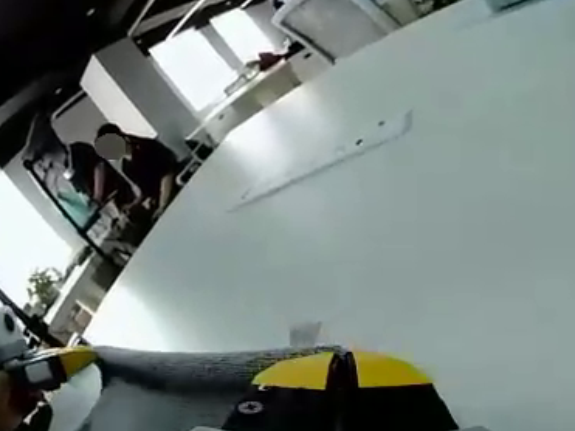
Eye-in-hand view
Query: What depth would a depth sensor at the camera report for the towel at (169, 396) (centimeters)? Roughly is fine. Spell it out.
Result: twenty-two centimetres
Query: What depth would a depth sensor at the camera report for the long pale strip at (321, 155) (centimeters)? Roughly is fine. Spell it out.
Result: forty centimetres
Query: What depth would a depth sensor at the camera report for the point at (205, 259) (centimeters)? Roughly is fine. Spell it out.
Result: forty-one centimetres
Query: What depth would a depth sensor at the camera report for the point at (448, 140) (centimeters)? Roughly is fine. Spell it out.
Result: twenty-four centimetres
